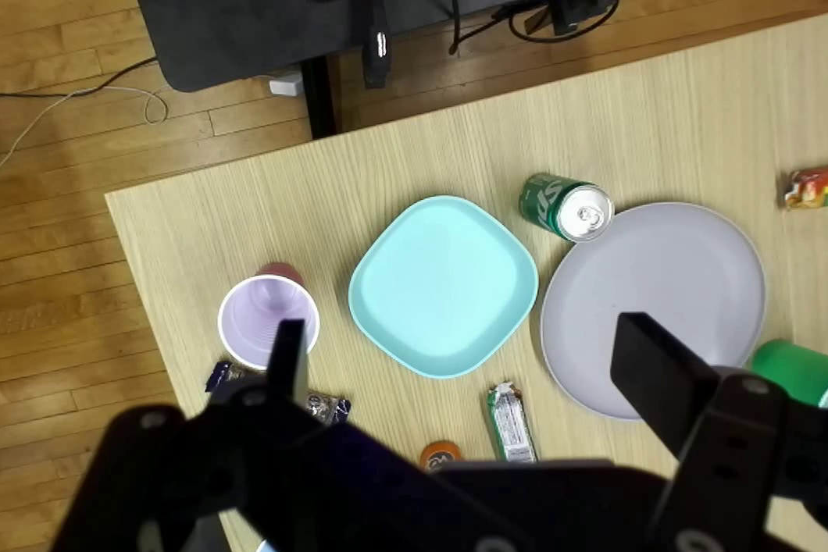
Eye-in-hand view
Prompt: Explaining to a person looking back at the camera: is the magenta cup on their left or right relative to the green-white wrapped bar?
Response: right

Prompt: If a scanner read this picture from top to bottom, which of the magenta cup or the green-white wrapped bar would get scanned last?
Response: the green-white wrapped bar

Prompt: Numbering them 1 and 2 from the left in this photo, which gets number 1, the magenta cup or the green-white wrapped bar?
Response: the magenta cup

Prompt: If objects were handed over in order from the top of the image to the bottom, which of the magenta cup or the green-white wrapped bar would be handed over first?
Response: the magenta cup

Prompt: Reading the photo left to right like a line of English text, do you come to the grey plate at pixel (685,258) after or before the photo's centre?
Response: after

